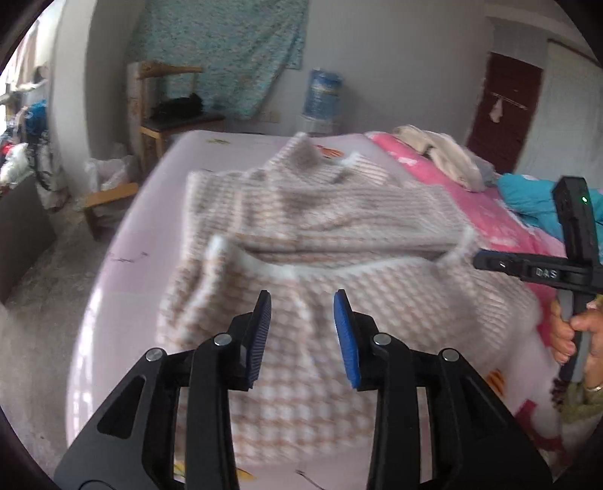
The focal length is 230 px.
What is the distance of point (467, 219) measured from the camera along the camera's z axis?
350 millimetres

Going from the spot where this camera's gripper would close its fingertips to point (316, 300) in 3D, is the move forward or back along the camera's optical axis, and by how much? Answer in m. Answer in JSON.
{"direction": "forward", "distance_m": 0.061}

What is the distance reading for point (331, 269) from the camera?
0.217 m

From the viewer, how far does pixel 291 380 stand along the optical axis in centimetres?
14.6

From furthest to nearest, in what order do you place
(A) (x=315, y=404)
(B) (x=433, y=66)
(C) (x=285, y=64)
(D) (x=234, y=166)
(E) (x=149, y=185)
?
(B) (x=433, y=66), (C) (x=285, y=64), (D) (x=234, y=166), (E) (x=149, y=185), (A) (x=315, y=404)

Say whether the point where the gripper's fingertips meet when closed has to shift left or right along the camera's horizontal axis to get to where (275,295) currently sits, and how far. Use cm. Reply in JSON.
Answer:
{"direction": "left", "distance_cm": 2.3}

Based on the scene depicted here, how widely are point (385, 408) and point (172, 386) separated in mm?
71

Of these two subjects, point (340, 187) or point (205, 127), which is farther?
point (205, 127)

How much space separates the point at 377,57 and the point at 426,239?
2083mm

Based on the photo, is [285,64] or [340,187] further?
[285,64]

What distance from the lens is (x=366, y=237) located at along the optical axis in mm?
238

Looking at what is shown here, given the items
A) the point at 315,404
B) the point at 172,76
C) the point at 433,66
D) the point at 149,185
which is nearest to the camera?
the point at 315,404

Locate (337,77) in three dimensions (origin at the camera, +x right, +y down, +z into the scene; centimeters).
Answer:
(25.0, -117.0, 136.3)

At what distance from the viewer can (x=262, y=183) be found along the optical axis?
0.308 metres

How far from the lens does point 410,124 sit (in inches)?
79.19

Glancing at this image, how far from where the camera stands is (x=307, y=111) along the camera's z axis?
1.580 meters

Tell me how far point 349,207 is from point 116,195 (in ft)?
3.252

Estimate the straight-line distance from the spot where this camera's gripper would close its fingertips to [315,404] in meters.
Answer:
0.082

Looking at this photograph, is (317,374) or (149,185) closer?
(317,374)

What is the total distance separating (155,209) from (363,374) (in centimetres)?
32.5

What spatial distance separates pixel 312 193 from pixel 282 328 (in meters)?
0.192

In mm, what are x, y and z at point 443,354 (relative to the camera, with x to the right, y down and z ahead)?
(51, 41, 65)

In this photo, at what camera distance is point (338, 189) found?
0.334 meters

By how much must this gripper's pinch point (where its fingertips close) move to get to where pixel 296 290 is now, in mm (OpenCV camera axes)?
(-6, 8, 66)

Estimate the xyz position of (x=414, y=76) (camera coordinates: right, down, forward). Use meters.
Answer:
(1.094, -1.608, 1.665)

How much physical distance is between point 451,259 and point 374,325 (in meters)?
0.235

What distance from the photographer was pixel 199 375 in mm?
58
